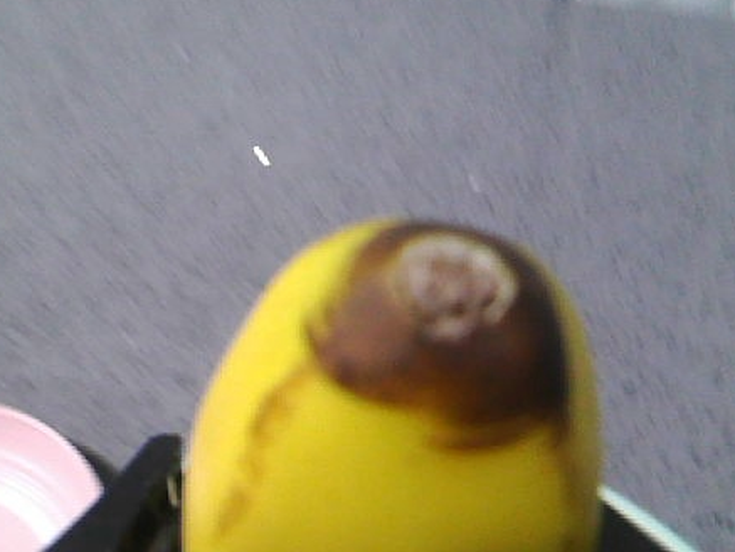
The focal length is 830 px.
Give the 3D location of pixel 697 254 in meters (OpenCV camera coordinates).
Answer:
(0.148, -0.010, 0.384)

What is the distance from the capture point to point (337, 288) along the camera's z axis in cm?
7.5

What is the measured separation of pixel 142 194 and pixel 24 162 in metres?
0.09

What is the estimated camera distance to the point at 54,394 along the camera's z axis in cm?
36.9

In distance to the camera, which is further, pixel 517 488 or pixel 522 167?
pixel 522 167

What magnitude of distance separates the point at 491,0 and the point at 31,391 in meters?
0.39

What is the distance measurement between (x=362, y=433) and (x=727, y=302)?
33.4 centimetres

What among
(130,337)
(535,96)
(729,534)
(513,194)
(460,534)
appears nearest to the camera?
(460,534)

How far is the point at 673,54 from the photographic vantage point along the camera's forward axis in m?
0.49

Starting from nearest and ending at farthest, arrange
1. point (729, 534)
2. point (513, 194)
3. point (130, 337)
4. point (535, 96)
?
point (729, 534) < point (130, 337) < point (513, 194) < point (535, 96)

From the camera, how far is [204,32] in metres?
0.58

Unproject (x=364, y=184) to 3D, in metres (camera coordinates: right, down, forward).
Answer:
(-0.002, -0.050, 0.447)

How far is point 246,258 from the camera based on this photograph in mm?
418

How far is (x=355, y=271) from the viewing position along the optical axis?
77 millimetres

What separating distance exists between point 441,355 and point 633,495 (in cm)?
26.4

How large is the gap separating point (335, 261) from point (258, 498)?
0.02m

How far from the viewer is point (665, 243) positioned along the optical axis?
391 millimetres

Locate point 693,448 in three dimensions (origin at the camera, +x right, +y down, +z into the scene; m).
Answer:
(0.120, 0.064, 0.317)

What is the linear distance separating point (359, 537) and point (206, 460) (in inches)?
0.69

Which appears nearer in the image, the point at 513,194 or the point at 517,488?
the point at 517,488

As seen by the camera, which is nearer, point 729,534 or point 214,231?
point 729,534

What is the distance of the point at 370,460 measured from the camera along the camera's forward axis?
66 millimetres

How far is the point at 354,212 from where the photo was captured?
1.416ft
